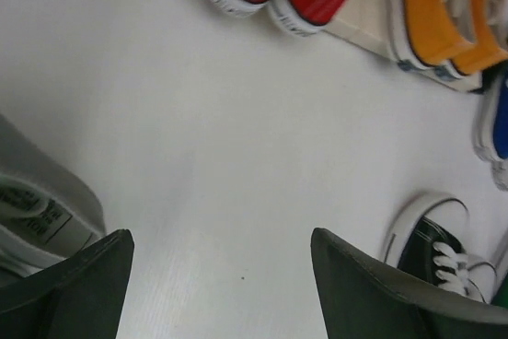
Prompt: Would the NumPy slice img[:, :img.shape[1] // 2] include the orange shoe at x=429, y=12?
Response: No.

Prompt: Which direction, left or right, in the camera's frame, would you tell someone to slide the gripper so it sits level with the orange shoe side to side?
Response: Right.

